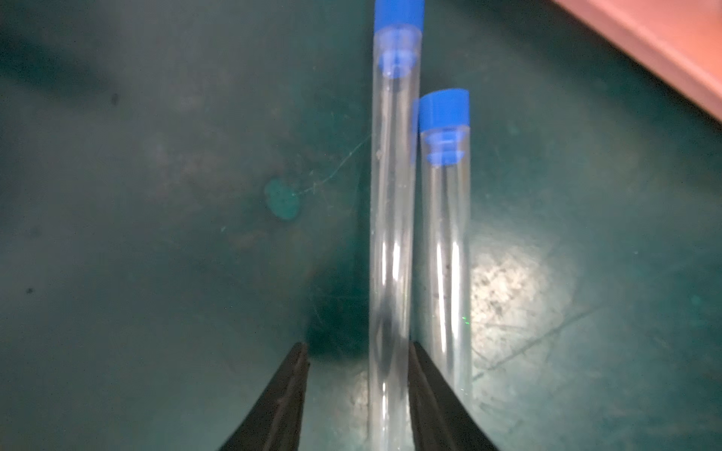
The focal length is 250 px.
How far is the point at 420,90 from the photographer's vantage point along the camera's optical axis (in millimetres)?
85

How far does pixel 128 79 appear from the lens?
0.296 ft

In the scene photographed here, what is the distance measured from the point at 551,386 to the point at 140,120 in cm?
17.6

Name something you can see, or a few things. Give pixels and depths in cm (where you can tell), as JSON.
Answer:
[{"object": "blue plug", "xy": [444, 107], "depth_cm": 7.9}, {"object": "pink tray", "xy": [664, 47]}]

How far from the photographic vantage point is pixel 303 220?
0.302 feet

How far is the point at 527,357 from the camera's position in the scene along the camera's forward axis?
0.09 metres

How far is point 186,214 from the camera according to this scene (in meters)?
0.09

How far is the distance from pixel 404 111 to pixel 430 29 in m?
0.03

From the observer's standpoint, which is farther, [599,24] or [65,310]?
[65,310]

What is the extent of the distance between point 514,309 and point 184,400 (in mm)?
133

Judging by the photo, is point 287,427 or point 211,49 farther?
point 211,49

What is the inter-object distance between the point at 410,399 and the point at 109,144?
5.39 inches

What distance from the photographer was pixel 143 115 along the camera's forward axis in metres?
0.09

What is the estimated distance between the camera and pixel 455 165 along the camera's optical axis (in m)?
0.08

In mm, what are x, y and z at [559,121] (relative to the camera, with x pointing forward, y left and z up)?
(83, -67, 31)

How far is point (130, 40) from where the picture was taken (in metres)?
0.09

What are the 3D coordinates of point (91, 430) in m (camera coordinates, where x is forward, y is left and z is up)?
(0.105, 0.112, -0.083)
